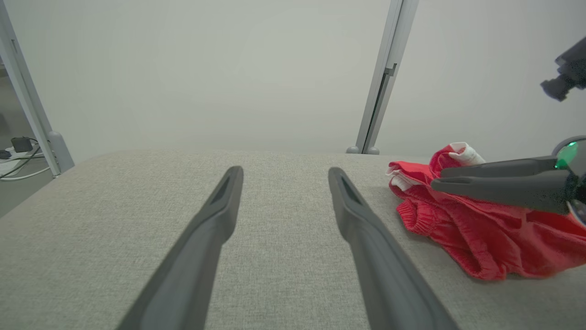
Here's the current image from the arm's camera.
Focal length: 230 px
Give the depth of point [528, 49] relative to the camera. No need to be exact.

Somewhere near 61 centimetres.

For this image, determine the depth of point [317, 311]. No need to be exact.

Looks like 18 centimetres.

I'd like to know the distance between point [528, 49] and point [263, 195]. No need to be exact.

About 86 centimetres apart.

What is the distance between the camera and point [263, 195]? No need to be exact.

Somewhere near 30 centimetres.

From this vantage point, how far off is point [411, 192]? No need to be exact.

That's 26 centimetres.

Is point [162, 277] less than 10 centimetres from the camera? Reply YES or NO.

YES

